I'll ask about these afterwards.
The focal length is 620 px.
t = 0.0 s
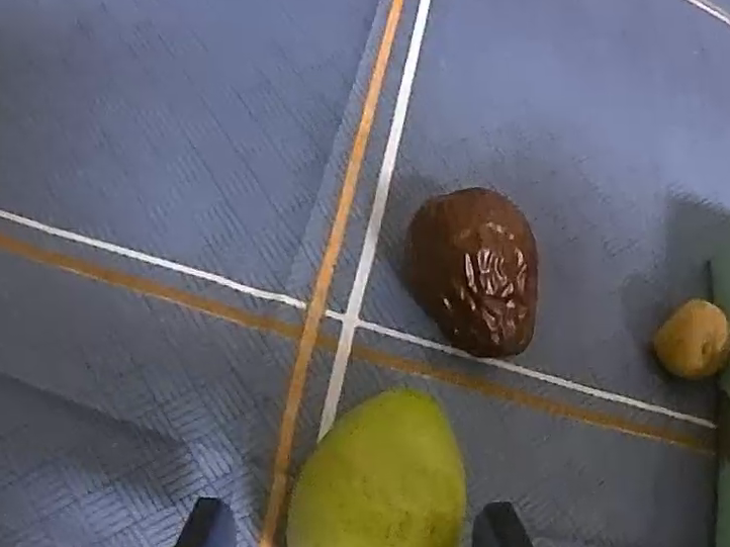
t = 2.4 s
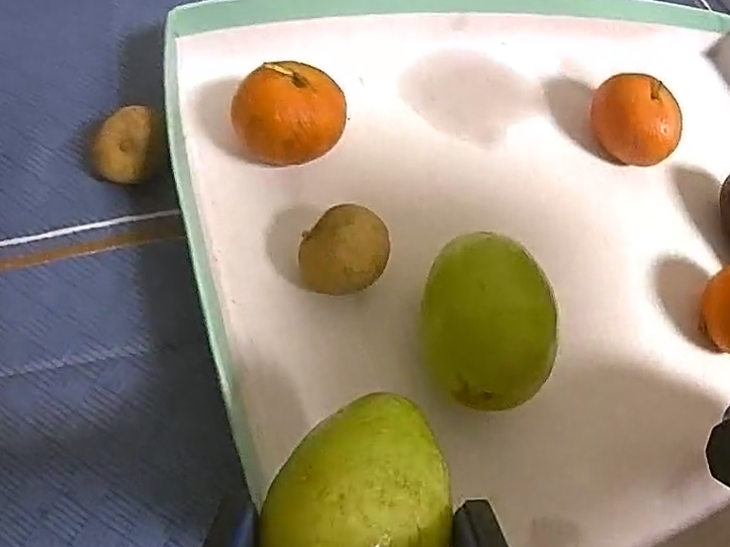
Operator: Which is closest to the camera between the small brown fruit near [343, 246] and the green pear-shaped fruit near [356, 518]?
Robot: The green pear-shaped fruit
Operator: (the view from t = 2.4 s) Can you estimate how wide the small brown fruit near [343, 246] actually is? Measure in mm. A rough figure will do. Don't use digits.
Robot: Twenty-six millimetres
